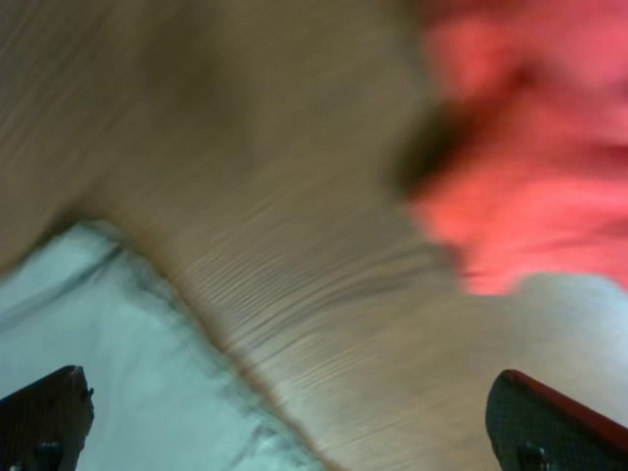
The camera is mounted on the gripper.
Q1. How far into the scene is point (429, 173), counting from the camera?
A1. 0.186 metres

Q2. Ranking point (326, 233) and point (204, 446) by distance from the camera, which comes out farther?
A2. Point (204, 446)

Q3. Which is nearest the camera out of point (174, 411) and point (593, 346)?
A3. Point (593, 346)

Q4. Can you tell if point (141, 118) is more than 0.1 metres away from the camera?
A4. Yes

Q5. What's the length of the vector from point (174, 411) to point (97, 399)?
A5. 0.056 metres

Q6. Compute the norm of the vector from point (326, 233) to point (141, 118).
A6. 0.102 metres

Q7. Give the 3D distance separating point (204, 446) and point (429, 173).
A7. 0.226 metres

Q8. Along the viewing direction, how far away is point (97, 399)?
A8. 0.275 metres

